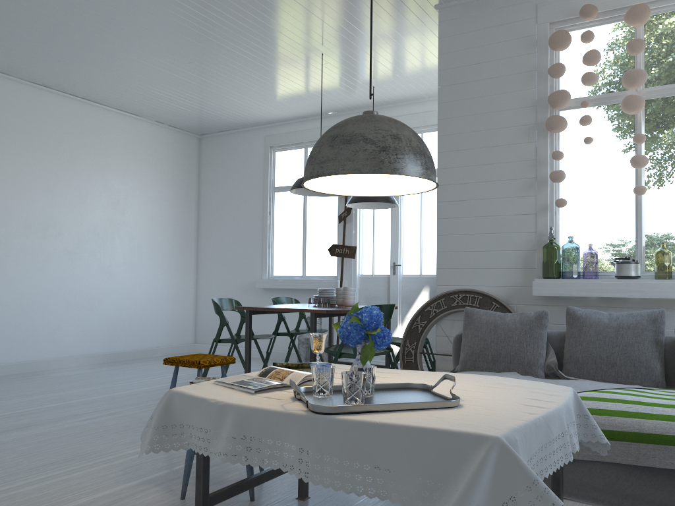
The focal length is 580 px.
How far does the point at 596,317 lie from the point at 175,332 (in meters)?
7.04

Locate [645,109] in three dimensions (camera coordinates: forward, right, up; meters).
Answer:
(4.43, 2.33, 1.17)

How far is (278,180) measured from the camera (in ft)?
30.0

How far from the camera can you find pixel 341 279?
8.15m

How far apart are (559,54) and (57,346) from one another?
22.5ft

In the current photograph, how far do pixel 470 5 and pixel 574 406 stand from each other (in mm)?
3820

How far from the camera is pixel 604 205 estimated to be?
14.9ft

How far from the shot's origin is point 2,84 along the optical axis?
7.14 meters

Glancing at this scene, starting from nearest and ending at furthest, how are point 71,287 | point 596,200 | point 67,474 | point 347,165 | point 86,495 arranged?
1. point 347,165
2. point 86,495
3. point 67,474
4. point 596,200
5. point 71,287

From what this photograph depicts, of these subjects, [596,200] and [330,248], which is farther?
[330,248]

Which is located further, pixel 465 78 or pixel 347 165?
pixel 465 78

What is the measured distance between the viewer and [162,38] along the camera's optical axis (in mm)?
6035

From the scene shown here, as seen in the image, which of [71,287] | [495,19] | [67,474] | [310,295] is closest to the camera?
[67,474]

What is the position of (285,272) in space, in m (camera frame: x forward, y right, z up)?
(9.02, -0.81, -0.14)

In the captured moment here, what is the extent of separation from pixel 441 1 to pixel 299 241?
4486mm

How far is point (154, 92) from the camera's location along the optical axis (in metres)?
7.76

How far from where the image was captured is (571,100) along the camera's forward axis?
470cm

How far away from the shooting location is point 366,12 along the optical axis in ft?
17.7

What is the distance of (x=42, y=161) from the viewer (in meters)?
7.57

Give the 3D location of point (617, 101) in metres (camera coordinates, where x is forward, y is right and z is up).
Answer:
(4.53, 2.17, 1.26)

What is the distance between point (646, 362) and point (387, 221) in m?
4.71

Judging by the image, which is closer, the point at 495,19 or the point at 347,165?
the point at 347,165

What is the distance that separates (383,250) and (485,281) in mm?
3278
